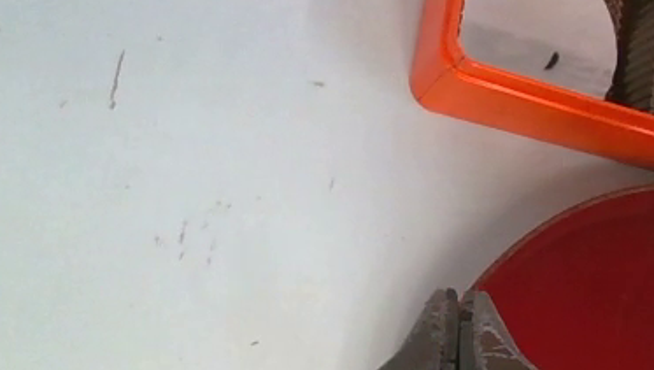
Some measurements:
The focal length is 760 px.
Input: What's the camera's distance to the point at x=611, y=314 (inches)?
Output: 13.7 inches
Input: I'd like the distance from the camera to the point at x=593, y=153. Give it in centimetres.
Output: 36.3 centimetres
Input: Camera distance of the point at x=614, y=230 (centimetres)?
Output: 35.4 centimetres
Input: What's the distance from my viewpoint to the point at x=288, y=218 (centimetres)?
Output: 33.9 centimetres
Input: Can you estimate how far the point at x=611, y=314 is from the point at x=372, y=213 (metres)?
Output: 0.127 metres
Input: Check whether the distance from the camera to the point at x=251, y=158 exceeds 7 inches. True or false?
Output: true
